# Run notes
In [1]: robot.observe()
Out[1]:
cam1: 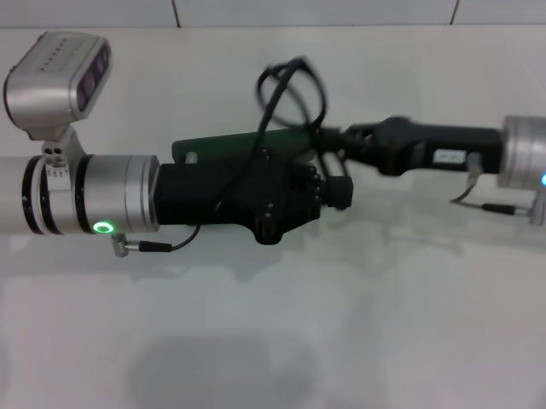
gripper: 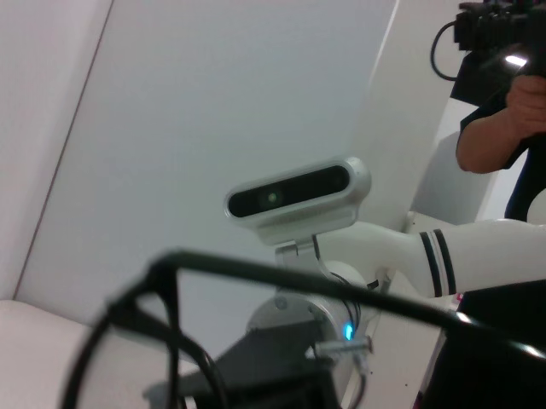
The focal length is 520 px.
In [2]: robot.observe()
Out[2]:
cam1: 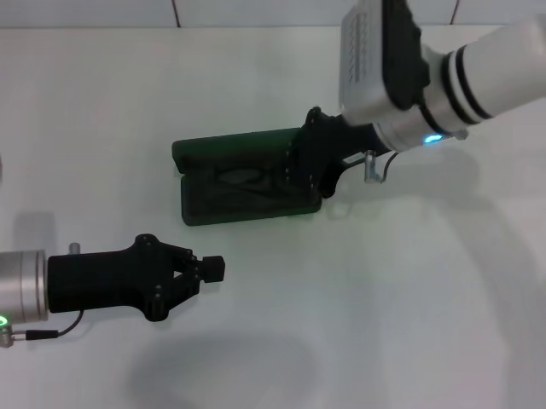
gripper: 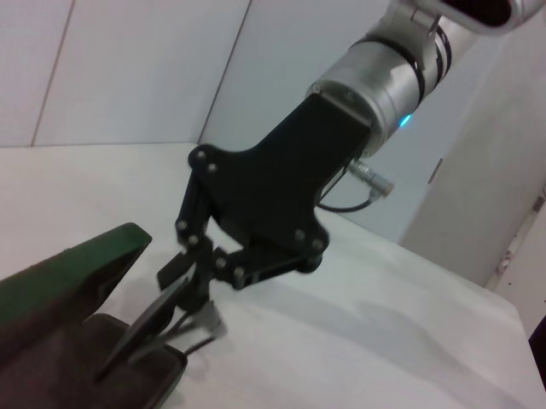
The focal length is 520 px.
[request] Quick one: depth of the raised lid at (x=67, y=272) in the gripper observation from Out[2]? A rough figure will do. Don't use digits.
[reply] twenty-two centimetres
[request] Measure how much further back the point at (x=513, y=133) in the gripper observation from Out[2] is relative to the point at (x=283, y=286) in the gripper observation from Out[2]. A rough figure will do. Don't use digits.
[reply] one hundred eighteen centimetres
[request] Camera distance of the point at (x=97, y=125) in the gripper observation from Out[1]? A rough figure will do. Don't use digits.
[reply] seventy-seven centimetres
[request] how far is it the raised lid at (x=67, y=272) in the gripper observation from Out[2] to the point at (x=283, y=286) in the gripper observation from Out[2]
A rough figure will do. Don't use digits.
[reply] thirty-one centimetres
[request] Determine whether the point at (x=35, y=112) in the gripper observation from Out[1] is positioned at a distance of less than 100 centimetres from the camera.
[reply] yes
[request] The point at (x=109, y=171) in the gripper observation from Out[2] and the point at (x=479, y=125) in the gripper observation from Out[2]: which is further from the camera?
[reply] the point at (x=479, y=125) in the gripper observation from Out[2]
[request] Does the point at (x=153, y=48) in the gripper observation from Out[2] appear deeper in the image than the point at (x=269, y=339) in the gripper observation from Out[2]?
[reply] yes
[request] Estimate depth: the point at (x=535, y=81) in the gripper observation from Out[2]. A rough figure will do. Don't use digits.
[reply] one hundred sixty-four centimetres
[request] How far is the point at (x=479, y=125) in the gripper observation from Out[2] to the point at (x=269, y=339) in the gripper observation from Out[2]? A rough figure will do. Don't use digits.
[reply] one hundred forty-seven centimetres
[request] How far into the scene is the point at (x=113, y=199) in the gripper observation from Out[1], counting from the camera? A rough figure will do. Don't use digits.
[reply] seventy-seven centimetres
